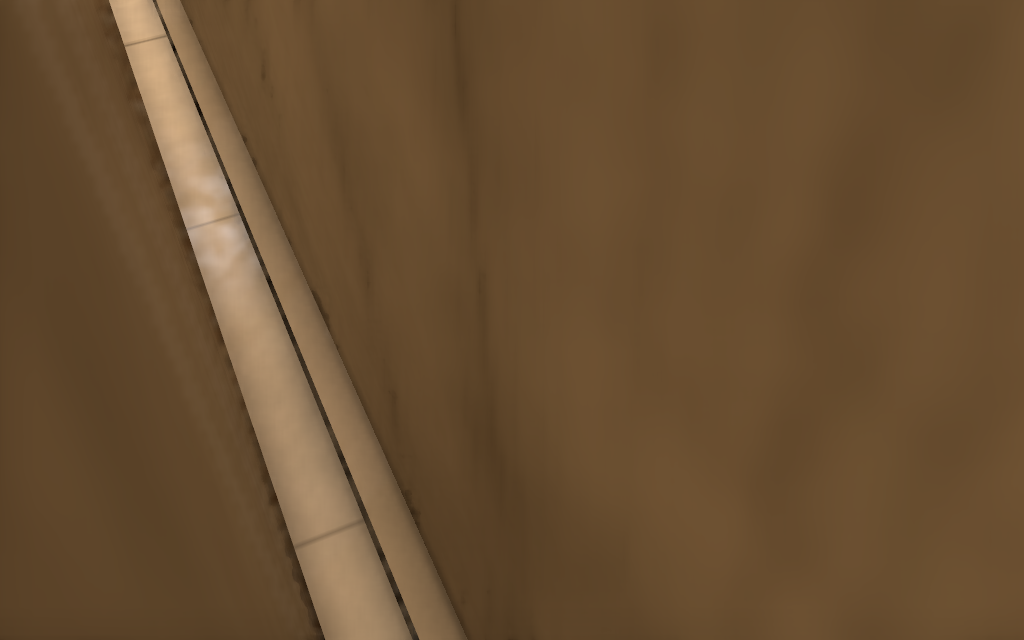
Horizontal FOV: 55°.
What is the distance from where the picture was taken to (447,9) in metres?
0.35

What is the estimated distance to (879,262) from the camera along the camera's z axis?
16.9 centimetres

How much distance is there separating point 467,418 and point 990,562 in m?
0.40

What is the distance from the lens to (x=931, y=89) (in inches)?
5.69

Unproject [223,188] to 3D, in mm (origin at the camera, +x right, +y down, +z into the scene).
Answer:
(-449, -205, 1518)

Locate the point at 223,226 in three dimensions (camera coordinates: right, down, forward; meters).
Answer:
(-0.429, -0.139, 1.452)

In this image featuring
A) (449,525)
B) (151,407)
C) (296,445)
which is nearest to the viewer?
(151,407)

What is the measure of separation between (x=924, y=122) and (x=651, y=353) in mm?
135

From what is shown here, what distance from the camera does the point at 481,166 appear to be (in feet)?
1.21

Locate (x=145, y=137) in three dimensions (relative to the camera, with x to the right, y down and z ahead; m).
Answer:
(-0.300, -0.149, 0.798)

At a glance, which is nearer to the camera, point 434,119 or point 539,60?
point 539,60

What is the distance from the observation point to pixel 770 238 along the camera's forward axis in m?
0.20

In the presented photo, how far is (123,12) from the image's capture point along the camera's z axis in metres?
1.93

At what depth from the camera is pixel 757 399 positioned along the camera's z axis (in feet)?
0.74

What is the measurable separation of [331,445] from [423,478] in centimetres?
37.1

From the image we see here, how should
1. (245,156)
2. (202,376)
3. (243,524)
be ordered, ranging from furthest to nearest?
(245,156) > (202,376) > (243,524)

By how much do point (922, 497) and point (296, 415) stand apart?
107.0 cm

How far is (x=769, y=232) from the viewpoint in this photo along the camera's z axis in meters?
0.20

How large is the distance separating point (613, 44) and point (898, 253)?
0.325ft

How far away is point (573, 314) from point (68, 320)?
0.24m

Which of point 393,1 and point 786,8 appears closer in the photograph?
point 786,8

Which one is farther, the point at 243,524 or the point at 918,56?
the point at 243,524

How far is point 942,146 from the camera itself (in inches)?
5.75
